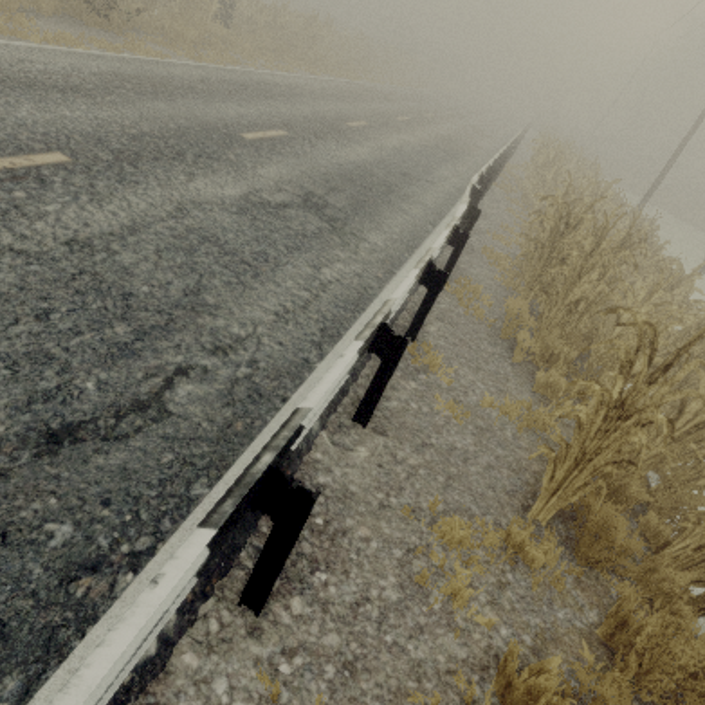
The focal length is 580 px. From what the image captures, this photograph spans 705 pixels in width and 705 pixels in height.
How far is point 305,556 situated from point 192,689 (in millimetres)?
1024

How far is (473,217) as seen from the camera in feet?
32.1

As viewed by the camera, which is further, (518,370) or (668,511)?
(518,370)

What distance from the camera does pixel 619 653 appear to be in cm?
375

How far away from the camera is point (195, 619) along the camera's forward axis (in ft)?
9.72

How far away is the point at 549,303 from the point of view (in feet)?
25.5

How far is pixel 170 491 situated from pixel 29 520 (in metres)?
0.70

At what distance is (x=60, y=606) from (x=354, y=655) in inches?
58.3

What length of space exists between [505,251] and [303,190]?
501cm

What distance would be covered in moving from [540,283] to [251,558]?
681cm

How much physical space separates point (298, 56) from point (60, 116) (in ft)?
64.9

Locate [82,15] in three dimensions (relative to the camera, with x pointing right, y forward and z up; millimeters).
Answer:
(-6104, 13952, 7709)

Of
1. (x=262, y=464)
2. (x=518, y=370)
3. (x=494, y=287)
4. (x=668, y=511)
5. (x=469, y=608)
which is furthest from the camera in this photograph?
(x=494, y=287)

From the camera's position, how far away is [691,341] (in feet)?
14.3

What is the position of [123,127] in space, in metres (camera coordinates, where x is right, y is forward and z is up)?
(-2.99, 8.03, 2.99)

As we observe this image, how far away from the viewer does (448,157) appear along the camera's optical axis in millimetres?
18008

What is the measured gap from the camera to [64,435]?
342 cm

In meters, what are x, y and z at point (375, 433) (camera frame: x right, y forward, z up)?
(0.22, 4.88, -0.69)

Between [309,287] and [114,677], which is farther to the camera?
[309,287]

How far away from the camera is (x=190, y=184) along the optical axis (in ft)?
23.8

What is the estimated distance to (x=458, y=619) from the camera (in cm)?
359

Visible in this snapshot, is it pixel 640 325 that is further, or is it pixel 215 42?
pixel 215 42

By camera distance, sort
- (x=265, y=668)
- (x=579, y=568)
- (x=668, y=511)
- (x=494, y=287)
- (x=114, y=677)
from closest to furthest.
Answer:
(x=114, y=677) → (x=265, y=668) → (x=579, y=568) → (x=668, y=511) → (x=494, y=287)
